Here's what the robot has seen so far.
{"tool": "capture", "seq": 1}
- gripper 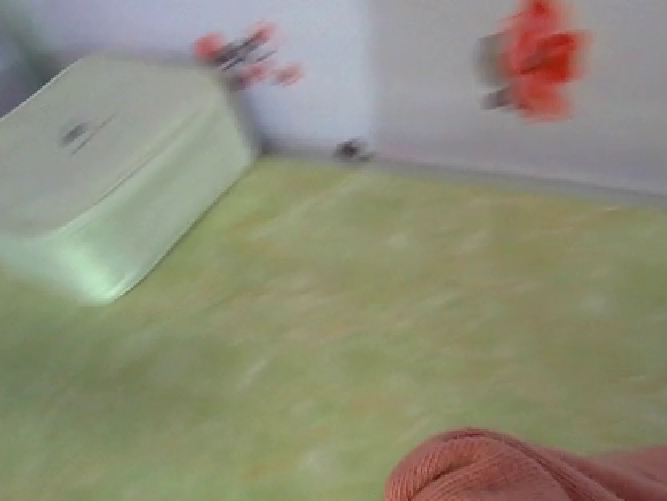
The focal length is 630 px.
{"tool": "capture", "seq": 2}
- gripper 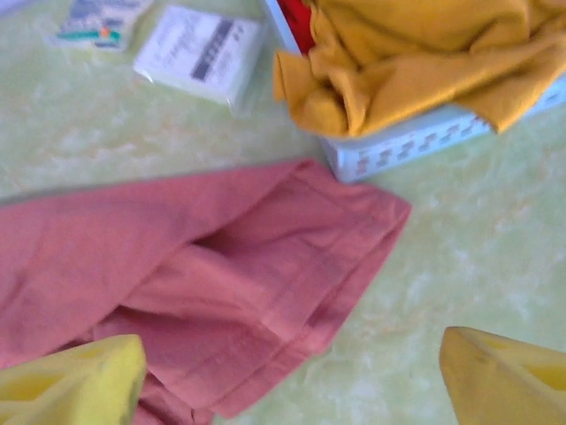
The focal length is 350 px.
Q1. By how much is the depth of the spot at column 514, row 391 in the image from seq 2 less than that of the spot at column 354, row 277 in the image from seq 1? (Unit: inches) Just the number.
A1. 19.2

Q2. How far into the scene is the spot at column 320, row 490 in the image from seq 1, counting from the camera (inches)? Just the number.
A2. 16.7

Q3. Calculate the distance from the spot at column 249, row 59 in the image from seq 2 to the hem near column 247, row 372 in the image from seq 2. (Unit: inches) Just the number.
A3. 9.1

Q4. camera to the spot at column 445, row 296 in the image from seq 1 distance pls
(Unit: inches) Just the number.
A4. 20.2

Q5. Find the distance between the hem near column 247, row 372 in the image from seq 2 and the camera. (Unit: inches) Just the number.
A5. 8.7

